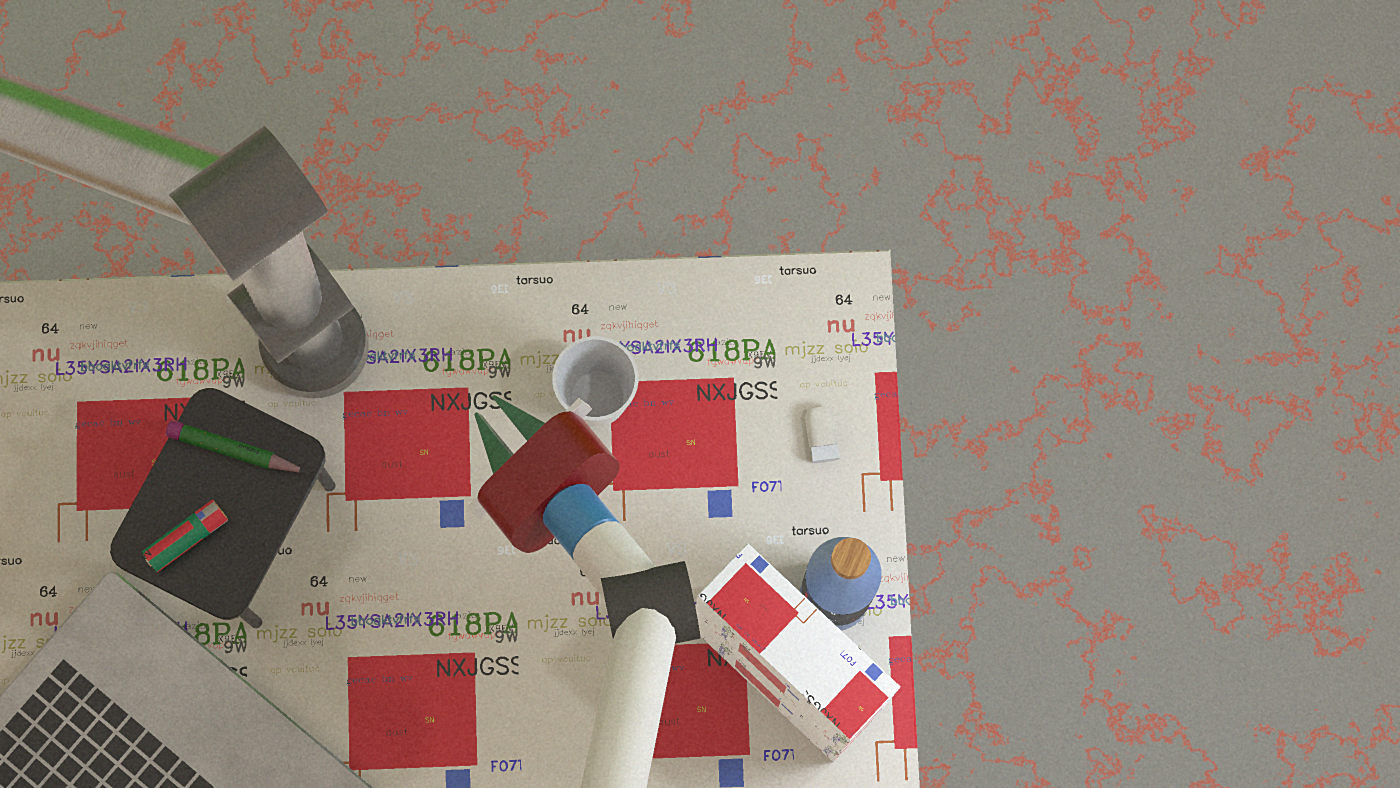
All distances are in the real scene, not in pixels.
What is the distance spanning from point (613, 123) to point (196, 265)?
0.496 metres

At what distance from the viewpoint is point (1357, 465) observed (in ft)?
10.343

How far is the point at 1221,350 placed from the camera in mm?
3177

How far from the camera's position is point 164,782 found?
236.3 centimetres

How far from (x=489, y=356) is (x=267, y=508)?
26.6cm

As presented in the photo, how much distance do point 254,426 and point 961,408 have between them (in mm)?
1080

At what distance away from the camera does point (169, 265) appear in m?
3.184

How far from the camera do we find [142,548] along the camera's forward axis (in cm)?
227.9

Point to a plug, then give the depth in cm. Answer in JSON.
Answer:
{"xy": [822, 434], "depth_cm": 242.3}

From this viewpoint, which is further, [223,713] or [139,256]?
[139,256]

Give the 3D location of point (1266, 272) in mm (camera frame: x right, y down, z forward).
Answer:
(638, -137, 3196)

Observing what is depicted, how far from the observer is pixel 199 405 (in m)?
2.303

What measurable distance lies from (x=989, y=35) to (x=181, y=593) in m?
1.354

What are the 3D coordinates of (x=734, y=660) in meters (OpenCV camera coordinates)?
(0.029, 0.220, 2.348)

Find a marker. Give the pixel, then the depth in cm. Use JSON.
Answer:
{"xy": [229, 447], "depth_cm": 228.2}

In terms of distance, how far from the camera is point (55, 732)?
2.371 m

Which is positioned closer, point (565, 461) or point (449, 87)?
point (565, 461)

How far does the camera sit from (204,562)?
227.8 cm

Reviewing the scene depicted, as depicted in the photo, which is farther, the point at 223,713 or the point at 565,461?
the point at 223,713
